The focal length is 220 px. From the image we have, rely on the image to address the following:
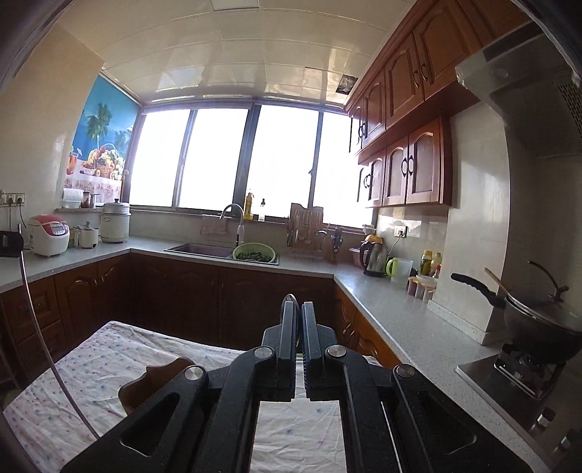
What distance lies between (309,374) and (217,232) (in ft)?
6.209

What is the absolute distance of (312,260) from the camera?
1.700 metres

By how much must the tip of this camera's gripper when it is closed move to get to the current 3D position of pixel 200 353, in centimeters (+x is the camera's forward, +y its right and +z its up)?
(34.8, -23.8, -21.9)

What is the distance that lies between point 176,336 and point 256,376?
1.665 m

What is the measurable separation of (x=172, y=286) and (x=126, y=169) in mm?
1569

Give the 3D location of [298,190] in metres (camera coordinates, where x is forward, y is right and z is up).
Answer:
(2.043, 0.024, 0.554)

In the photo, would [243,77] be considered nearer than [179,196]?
Yes

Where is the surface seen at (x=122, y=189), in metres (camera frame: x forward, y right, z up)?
(1.813, -1.871, 0.649)

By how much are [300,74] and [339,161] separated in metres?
0.933

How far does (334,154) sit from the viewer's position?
2025mm

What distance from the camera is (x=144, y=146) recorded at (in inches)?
73.09

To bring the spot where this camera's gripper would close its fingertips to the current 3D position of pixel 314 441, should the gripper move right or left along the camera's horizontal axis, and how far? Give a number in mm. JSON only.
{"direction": "right", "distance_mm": 30}

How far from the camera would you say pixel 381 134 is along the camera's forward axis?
1.159m

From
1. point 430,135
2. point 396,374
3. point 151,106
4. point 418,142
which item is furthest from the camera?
point 151,106

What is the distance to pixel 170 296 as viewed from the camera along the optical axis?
1.333m

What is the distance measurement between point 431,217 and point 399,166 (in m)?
0.379

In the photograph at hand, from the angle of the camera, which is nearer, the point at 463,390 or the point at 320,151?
the point at 463,390

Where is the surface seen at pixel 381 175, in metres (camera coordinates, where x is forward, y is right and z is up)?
(1.395, 0.584, 0.511)

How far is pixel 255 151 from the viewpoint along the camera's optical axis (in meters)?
1.982

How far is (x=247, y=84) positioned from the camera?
163.1 centimetres

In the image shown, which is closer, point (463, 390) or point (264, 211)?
point (463, 390)

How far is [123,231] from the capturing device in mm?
1363

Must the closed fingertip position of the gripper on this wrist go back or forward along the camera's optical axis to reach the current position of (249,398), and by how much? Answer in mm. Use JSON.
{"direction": "back", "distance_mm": 74}

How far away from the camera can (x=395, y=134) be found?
42.76 inches

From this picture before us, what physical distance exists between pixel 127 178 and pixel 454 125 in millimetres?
2774

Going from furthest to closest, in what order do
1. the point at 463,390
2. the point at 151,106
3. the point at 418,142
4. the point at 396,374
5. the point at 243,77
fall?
the point at 151,106 > the point at 243,77 > the point at 418,142 > the point at 463,390 > the point at 396,374

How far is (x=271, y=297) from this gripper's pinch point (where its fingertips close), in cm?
127.1
